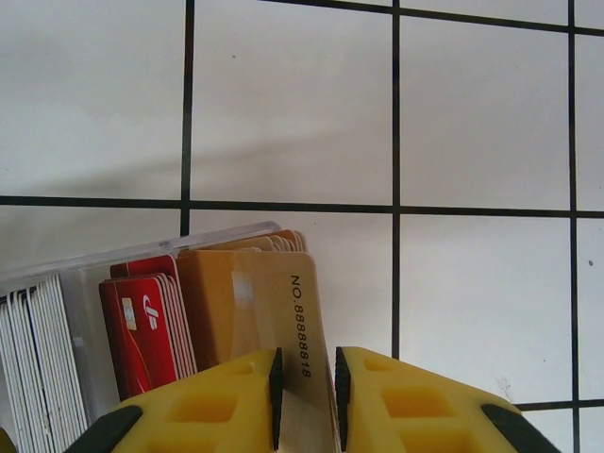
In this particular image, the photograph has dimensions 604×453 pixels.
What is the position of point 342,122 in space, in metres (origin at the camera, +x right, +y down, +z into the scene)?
(0.020, -0.052, 0.180)

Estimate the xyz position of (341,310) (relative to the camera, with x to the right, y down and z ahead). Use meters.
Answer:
(0.019, 0.038, 0.178)

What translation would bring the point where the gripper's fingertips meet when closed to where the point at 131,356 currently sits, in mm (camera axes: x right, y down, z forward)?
(-60, 8, 32)

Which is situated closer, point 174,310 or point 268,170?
point 174,310

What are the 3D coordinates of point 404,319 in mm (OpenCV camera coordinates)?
(50, 44, 182)

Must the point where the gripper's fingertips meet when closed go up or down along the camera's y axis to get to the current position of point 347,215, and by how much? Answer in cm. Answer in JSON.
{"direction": "up", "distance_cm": 4.2}

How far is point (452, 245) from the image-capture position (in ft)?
0.61

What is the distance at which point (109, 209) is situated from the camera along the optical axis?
0.16m

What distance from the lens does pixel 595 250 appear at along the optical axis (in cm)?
19.9

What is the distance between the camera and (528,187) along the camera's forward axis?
0.19 meters

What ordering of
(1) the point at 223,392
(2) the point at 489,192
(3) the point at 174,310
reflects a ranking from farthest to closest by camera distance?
(2) the point at 489,192
(3) the point at 174,310
(1) the point at 223,392

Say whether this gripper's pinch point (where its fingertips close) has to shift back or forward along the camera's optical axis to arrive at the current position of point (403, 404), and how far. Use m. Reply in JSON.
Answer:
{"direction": "back", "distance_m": 0.022}

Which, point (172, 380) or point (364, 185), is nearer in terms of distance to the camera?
point (172, 380)

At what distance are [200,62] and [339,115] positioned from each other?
0.07 metres

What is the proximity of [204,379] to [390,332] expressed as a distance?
12.6cm

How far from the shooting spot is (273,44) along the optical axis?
0.18m

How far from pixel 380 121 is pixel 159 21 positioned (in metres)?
0.11

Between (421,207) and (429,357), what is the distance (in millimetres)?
74

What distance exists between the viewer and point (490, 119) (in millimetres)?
192

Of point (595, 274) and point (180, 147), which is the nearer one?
point (180, 147)

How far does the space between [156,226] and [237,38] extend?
0.311ft

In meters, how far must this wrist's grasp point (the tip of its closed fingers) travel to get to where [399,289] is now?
0.10

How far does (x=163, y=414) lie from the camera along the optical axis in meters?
0.06

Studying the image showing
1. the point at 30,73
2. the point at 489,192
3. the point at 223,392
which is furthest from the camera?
the point at 489,192

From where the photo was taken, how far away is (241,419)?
0.06 metres

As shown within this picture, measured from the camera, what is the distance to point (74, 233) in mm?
161

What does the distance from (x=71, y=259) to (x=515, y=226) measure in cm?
21.4
